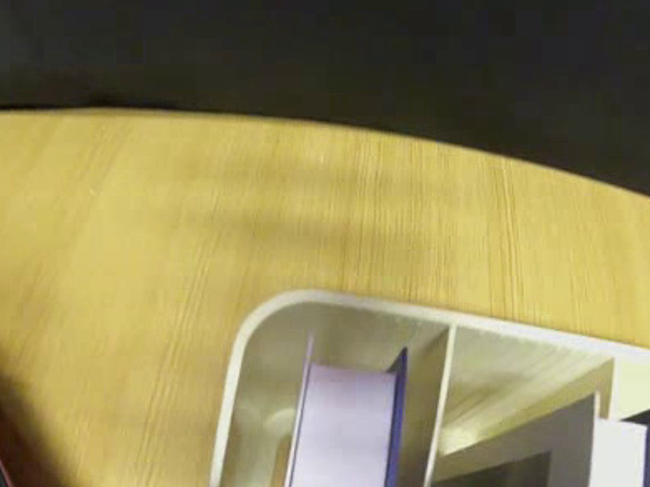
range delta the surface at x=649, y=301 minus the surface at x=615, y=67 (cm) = 12.7
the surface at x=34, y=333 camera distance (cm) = 39.0
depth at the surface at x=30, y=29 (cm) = 38.1
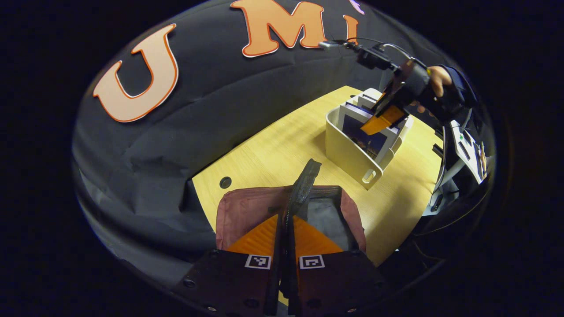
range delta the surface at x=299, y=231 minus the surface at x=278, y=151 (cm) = -46.8
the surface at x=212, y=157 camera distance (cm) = 56.2
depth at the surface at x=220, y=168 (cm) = 57.3
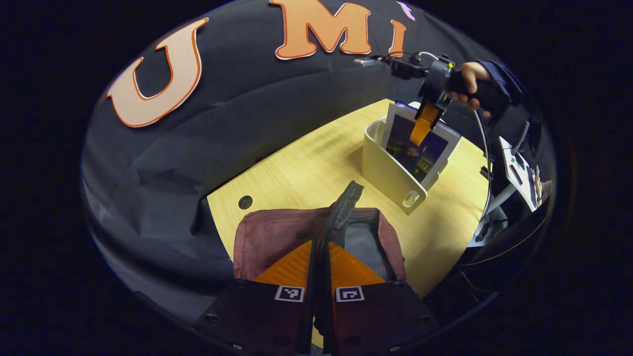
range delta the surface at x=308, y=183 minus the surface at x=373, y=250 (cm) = 19.4
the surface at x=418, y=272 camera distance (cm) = 31.0
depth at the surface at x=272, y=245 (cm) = 33.6
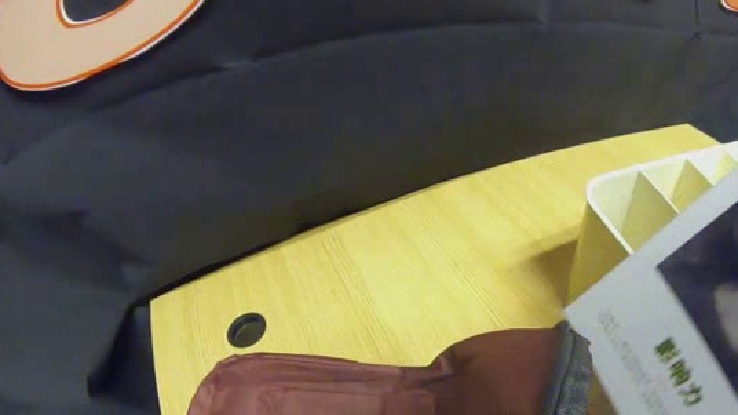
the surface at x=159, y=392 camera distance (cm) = 49.9
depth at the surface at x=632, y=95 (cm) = 69.8
